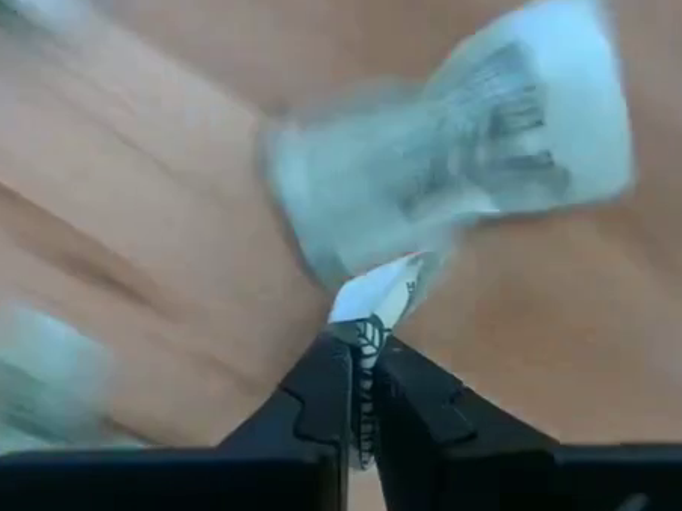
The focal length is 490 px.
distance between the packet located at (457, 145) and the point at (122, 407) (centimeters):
11
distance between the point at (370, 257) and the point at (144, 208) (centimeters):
5
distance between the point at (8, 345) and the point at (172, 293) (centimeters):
6
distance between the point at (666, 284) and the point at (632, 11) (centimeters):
5
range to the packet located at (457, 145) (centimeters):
9
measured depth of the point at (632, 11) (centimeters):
8
